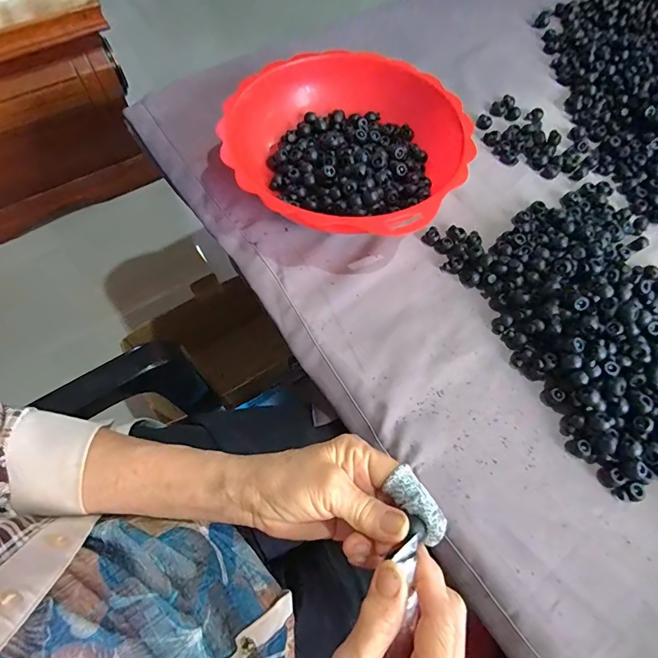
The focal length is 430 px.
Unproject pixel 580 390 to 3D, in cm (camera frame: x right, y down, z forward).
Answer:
(21.0, 5.1, 35.5)

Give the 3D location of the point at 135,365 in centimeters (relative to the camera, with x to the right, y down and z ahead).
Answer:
(-18.2, 3.4, 39.9)

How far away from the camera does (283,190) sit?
0.443 metres

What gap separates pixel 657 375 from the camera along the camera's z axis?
356 millimetres

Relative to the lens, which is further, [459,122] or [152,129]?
[152,129]

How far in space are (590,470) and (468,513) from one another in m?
0.112

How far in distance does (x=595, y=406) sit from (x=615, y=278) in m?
0.127

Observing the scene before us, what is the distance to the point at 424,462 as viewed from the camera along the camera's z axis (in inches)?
13.59

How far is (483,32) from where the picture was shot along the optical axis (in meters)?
0.639

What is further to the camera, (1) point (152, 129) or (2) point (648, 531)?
(1) point (152, 129)

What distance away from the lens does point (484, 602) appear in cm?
31.2

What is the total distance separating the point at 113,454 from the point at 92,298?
108.5cm

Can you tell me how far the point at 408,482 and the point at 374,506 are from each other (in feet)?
0.083

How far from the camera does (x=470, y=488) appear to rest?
33.8 centimetres

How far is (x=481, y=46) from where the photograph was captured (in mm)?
622

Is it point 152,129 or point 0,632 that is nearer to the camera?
point 0,632

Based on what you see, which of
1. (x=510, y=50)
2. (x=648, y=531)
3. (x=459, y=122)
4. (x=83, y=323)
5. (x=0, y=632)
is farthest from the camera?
(x=83, y=323)

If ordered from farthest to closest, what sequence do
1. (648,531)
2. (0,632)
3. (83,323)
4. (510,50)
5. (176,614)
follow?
1. (83,323)
2. (510,50)
3. (648,531)
4. (176,614)
5. (0,632)

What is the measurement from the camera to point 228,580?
0.990 ft

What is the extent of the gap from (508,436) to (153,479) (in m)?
0.279

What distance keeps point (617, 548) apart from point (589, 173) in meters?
0.399

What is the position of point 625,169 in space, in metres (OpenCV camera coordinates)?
(0.343, -0.185, 0.493)

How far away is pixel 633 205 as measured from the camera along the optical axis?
0.477 meters
